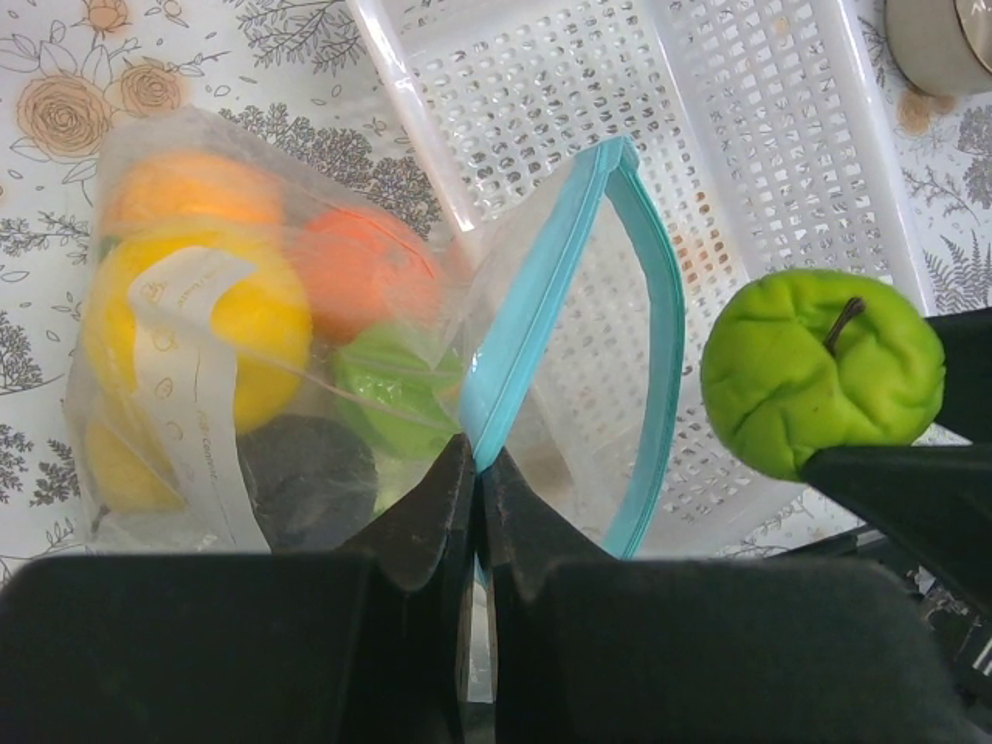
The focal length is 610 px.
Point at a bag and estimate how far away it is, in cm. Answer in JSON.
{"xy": [281, 360], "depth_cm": 23.3}
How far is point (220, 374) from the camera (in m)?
0.204
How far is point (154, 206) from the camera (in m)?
0.248
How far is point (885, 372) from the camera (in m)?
0.166
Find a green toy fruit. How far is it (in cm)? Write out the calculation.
Location: (822, 360)
Edge pixels: (788, 272), (846, 444)
Size in pixels = √((846 − 788)² + (444 − 272)²) = 182 px
Actual size ≈ 5.4 cm
Depth = focal length × actual size / size in pixels = 610 × 5.4 / 182 = 18.1 cm
